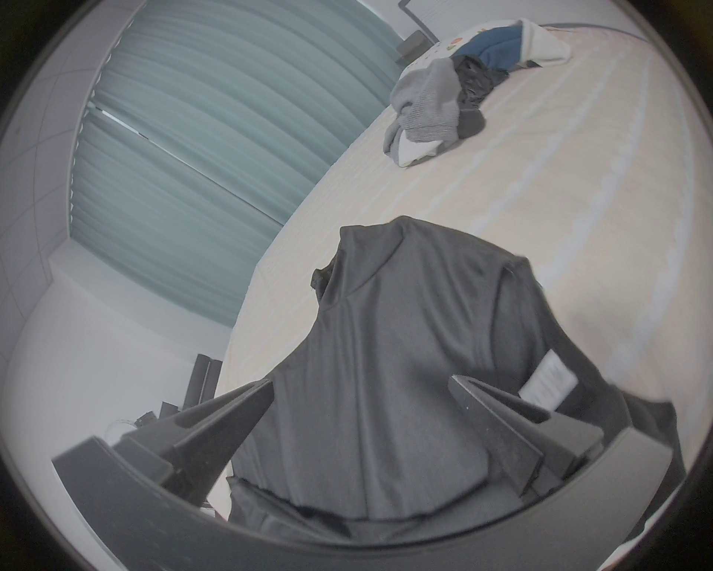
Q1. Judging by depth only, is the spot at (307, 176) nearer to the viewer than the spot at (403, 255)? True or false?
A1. False

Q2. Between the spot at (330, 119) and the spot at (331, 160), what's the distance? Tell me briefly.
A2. 29.9 cm or so.

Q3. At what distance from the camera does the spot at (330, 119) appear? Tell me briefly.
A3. Somewhere near 109.3 cm.

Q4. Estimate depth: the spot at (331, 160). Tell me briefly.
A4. I'd say 127.5 cm.

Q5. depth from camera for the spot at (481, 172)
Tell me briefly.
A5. Roughly 18.2 cm.

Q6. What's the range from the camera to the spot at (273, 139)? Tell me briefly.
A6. Estimated at 110.6 cm.

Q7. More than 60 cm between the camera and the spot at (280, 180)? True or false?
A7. True

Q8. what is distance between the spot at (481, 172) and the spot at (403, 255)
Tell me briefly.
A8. roughly 14.1 cm

